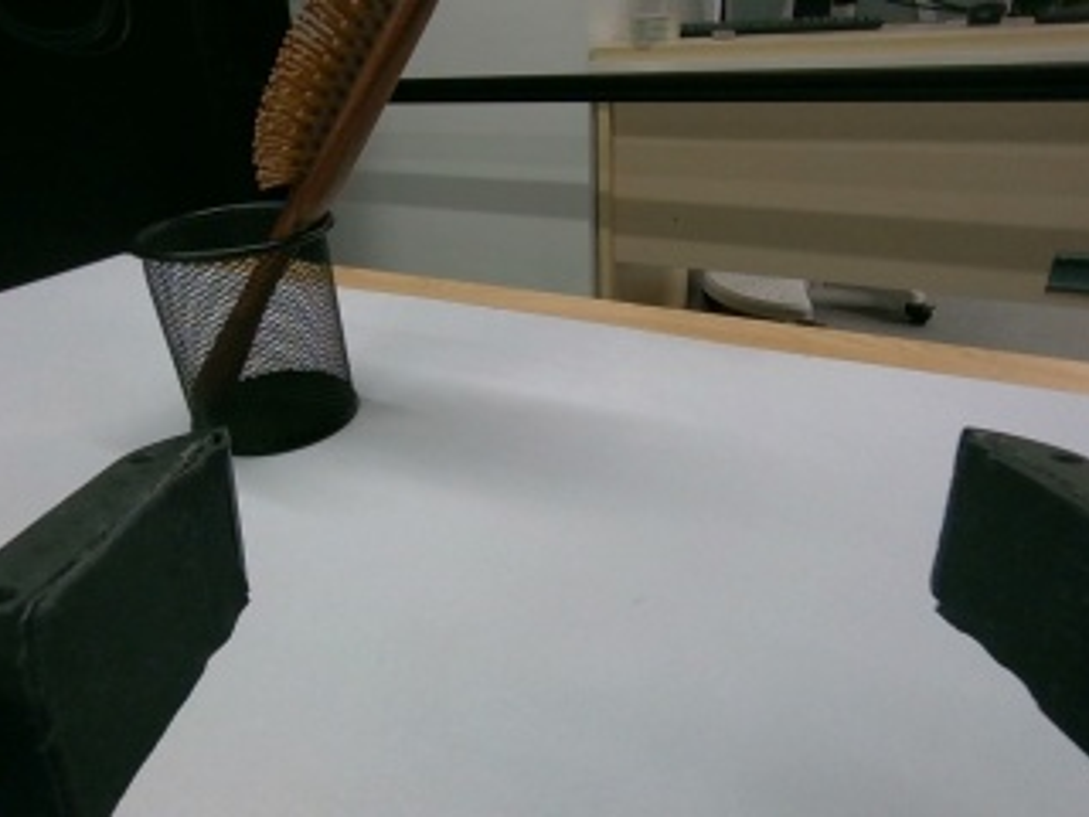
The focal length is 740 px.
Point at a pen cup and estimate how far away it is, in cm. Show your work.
Location: (287, 406)
Opposite edges: (167, 340), (339, 316)
Size in pixels = √((339 − 167)² + (340 − 316)²) = 174 px
True size ≈ 7.5 cm
Depth = focal length × true size / size in pixels = 740 × 7.5 / 174 = 31.9 cm
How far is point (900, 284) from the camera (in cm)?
134.5
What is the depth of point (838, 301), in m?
2.013
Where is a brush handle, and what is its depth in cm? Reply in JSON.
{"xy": [372, 90], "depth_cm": 29.0}
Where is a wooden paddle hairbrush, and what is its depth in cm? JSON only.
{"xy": [352, 39], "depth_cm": 28.5}
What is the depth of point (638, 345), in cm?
43.3
